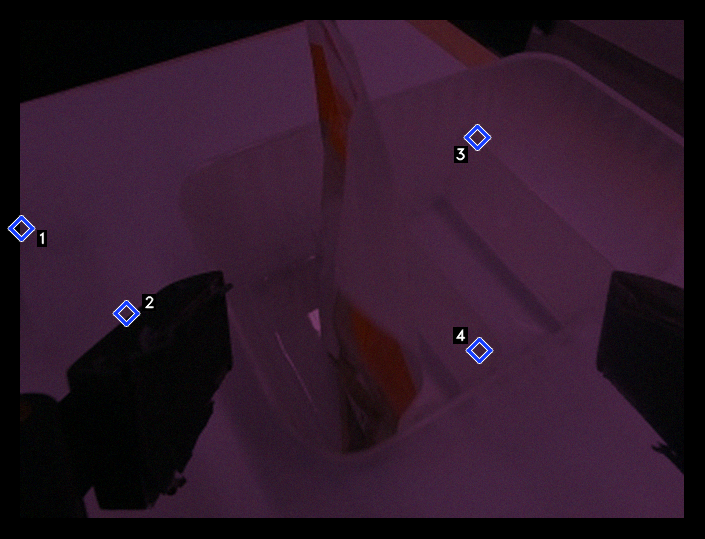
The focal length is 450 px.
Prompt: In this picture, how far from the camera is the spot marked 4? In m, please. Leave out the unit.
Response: 0.256

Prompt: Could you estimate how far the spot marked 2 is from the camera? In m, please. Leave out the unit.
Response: 0.274

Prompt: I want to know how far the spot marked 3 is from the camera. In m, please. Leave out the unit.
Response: 0.295

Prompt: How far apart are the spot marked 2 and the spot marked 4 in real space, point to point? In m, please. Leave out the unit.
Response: 0.208

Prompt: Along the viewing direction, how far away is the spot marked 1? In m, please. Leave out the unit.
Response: 0.312

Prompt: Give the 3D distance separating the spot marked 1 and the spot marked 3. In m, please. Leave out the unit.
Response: 0.311

